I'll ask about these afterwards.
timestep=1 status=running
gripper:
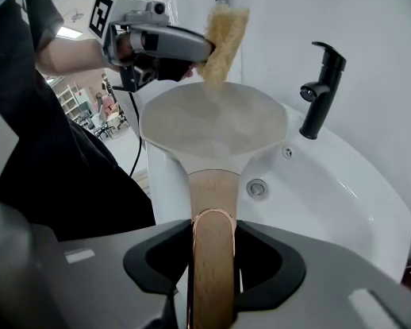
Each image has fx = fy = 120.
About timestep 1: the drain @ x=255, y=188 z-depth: 27.8 cm
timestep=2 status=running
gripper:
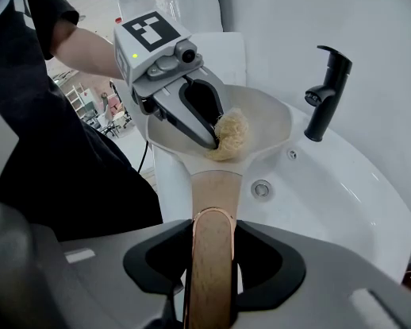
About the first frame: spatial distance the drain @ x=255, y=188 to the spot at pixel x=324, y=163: 16.3 cm
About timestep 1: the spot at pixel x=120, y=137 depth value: 231.6 cm
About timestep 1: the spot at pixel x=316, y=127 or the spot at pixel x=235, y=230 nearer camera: The spot at pixel x=235, y=230
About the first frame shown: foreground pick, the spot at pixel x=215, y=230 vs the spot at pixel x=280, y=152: The spot at pixel x=215, y=230
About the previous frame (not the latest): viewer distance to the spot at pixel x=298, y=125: 23.8 cm
